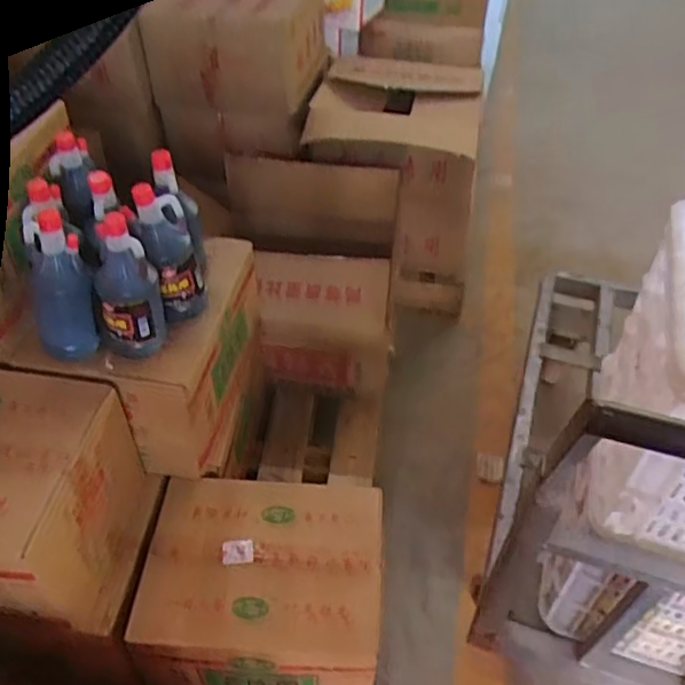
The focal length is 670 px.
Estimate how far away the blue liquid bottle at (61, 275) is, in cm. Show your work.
Endpoints: (51, 208), (71, 361)
Actual size ≈ 22.5 cm
Size in pixels = √((71 - 51)² + (361 - 208)²) = 154 px
Distance from the camera = focal length · actual size / size in pixels = 670 · 22.5 / 154 = 97.9 cm
